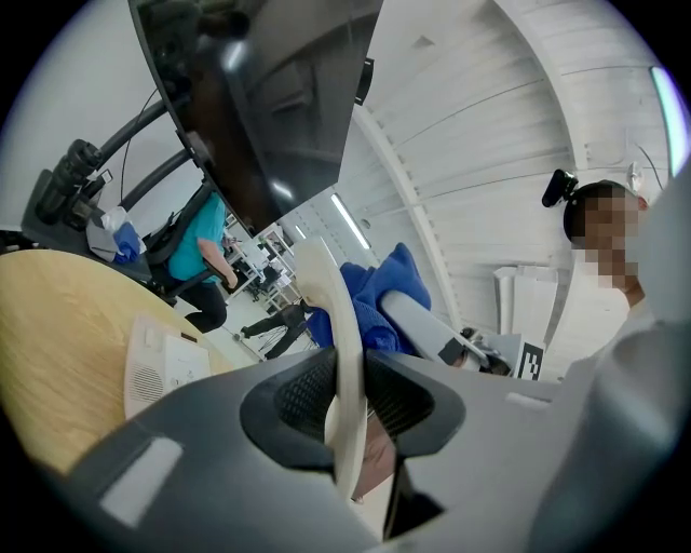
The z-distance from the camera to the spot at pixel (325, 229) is 4637 millimetres.
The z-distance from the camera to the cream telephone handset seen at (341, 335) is 106 millimetres.
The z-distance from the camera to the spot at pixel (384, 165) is 1792 millimetres.
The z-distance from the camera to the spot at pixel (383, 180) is 2219 millimetres.
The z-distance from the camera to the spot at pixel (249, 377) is 61 millimetres.
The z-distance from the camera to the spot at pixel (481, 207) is 1457 millimetres.
